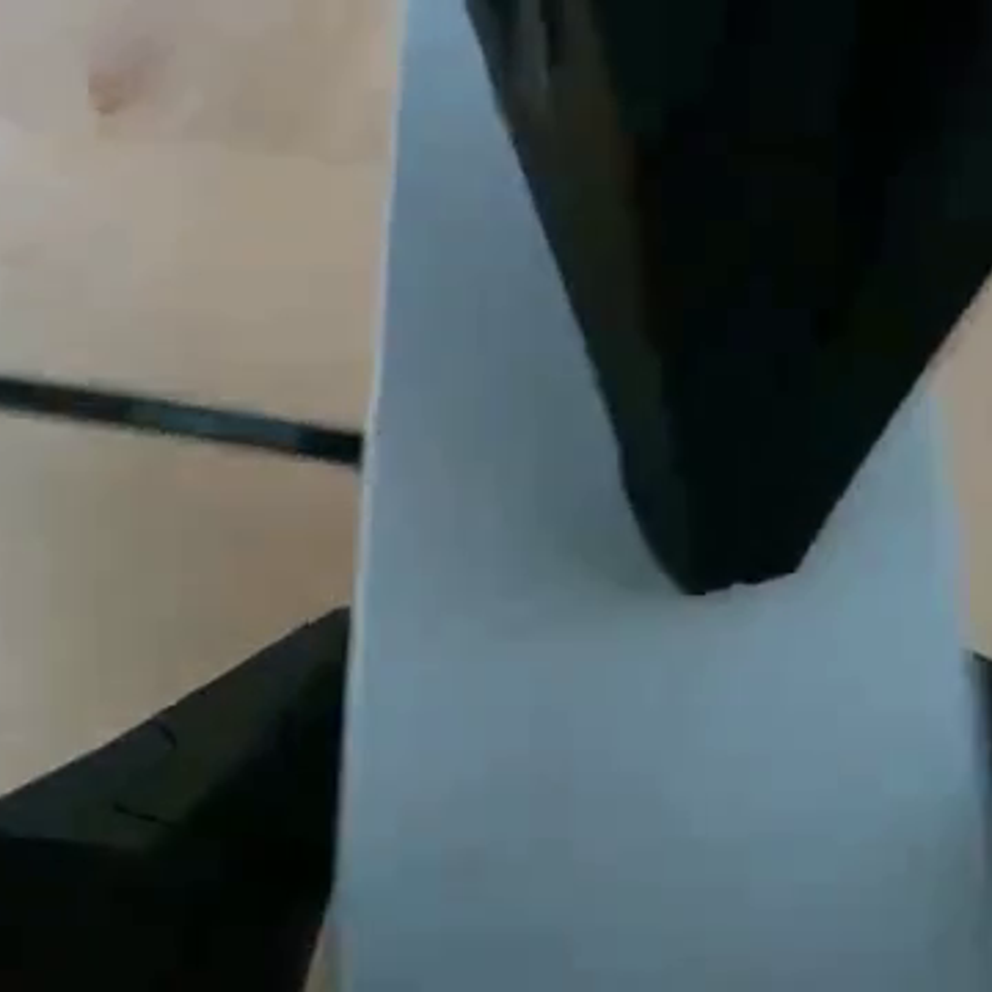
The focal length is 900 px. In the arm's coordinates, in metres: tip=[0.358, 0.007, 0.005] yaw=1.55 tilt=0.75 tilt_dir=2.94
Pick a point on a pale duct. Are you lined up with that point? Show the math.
Pale duct: pixel (613, 745)
Going straight down, the gripper lands at: (619, 658)
Offset right in the picture ~ -0.010 m
Offset up in the picture ~ -0.014 m
Picture right, in the arm's axes = (cos(yaw), sin(yaw)) = (cos(1.55), sin(1.55)) = (0.021, 1.000)
Picture up, in the arm's axes = (-sin(yaw), cos(yaw)) = (-1.000, 0.021)
Move = offset right * picture right + offset up * picture up = -0.010 * (0.021, 1.000) + (-0.014) * (-1.000, 0.021) = (0.014, -0.010) m
Goal = tip + move = (0.358, 0.007) + (0.014, -0.010) = (0.372, -0.003) m
Distance to move = sqrt(0.014**2 + (-0.010)**2) = 0.017 m
Lined up (within 0.02 m)? 0.017 < 0.02, so yes
